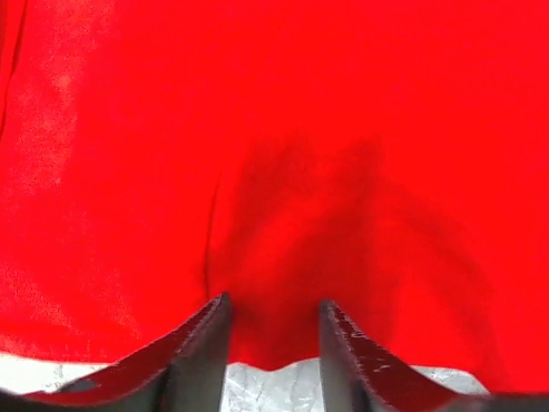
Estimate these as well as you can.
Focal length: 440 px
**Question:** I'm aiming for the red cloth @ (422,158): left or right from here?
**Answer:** Right

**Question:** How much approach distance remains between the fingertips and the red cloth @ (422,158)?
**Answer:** 1.0 inches

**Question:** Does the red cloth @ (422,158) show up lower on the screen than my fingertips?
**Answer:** No

